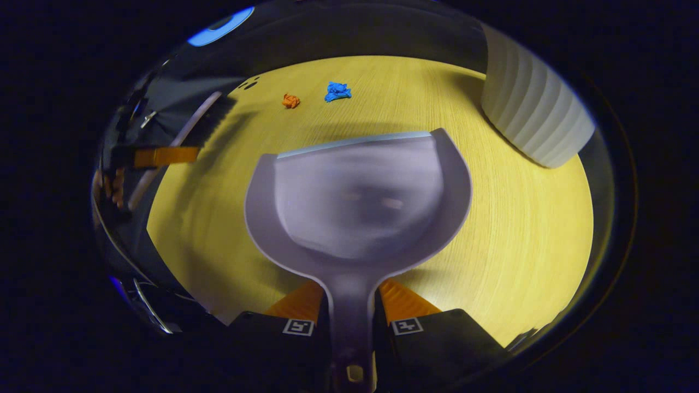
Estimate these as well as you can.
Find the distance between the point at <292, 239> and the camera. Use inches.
6.2 in, roughly.

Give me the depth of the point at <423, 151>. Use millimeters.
Somewhere near 159 mm.

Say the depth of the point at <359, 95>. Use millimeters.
About 227 mm from the camera.

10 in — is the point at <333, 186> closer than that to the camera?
yes

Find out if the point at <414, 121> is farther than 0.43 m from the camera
no

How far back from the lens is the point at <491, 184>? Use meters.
About 0.138 m.

